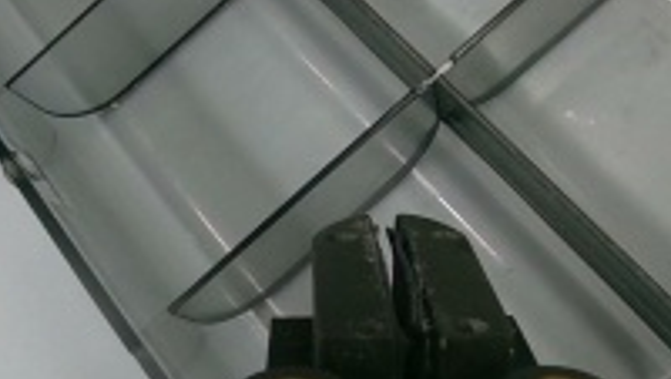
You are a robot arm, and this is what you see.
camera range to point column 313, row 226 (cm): 13.5
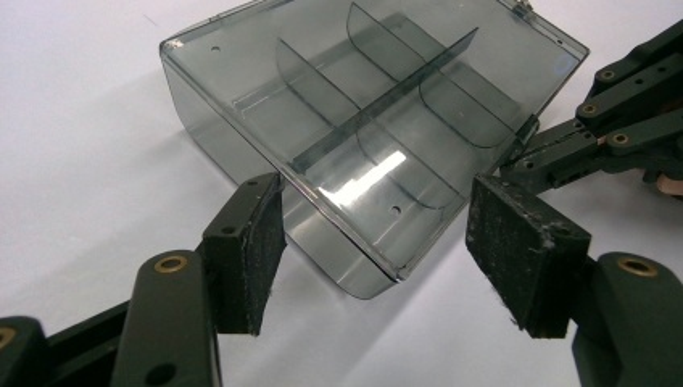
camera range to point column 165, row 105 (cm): 17.4
